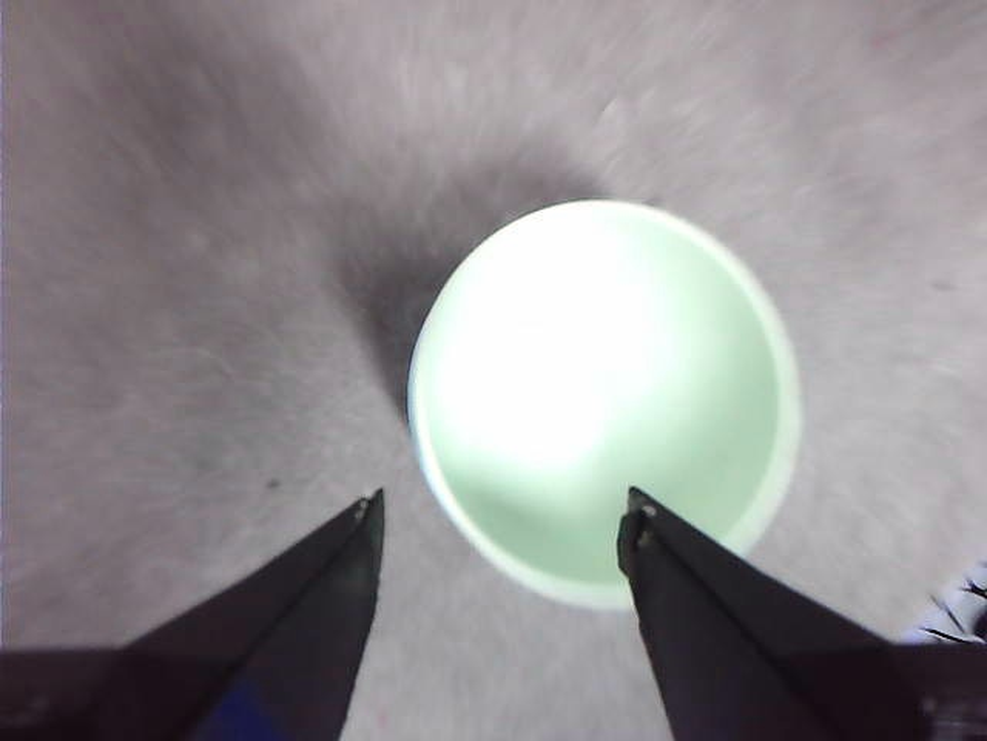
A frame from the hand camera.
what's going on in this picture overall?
a camera looks down at a round, pale green container on a blurry greyish surface. two dark gripper fingers reach in from the bottom, and one overlaps the container's rim. something pale with dark markings is just visible at the right edge.

Looking down the gripper's axis, how far ahead of the tips is the top green bowl at <602, 394>? I need it in cm. Format: JSON
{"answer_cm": 19.0}

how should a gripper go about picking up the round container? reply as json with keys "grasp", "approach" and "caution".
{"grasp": "pinch the rim with one finger inside and one outside", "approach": "from above", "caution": "squeeze gently and keep it level in case there's something in it"}

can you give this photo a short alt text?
pale green cup near gripper fingers

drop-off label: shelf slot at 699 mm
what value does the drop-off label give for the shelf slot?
the label puts the shelf slot at 699 mm.

